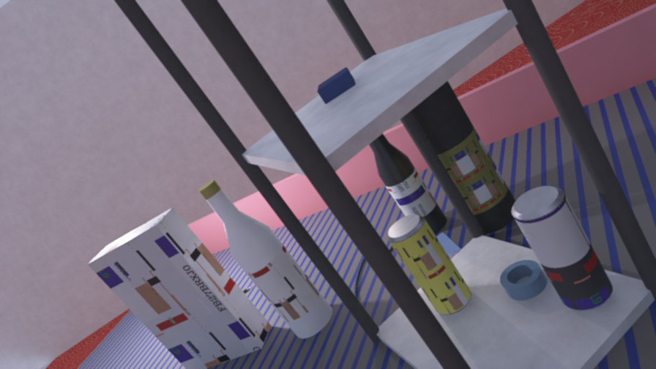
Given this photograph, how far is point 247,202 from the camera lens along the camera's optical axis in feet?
4.60

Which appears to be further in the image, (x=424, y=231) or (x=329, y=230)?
(x=329, y=230)

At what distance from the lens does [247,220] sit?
0.76 metres

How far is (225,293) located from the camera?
0.85 meters

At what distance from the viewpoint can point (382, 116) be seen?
0.36 metres

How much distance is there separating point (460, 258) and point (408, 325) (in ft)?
0.44

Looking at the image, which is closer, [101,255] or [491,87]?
[101,255]

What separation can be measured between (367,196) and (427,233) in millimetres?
585

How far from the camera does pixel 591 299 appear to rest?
0.50 meters

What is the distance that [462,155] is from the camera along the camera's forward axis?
0.70m

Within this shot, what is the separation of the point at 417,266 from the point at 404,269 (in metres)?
0.21

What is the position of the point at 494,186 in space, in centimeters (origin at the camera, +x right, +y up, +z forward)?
(25.1, -0.3, 72.7)

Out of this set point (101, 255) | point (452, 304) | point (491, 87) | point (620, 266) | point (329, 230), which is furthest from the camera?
point (329, 230)

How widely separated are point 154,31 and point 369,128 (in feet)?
1.06

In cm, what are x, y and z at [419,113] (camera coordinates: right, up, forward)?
(13.0, 10.1, 68.5)

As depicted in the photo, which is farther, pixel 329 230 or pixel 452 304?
pixel 329 230

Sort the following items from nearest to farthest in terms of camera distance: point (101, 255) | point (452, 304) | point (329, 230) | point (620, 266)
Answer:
point (620, 266)
point (452, 304)
point (101, 255)
point (329, 230)

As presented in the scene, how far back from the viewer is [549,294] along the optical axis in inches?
21.99

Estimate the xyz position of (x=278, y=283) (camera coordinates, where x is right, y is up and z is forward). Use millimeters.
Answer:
(-79, -158, 770)

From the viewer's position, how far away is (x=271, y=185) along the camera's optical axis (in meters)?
0.61

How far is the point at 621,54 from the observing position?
2.872 ft

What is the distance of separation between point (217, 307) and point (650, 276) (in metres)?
0.64

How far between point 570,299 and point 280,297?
432mm
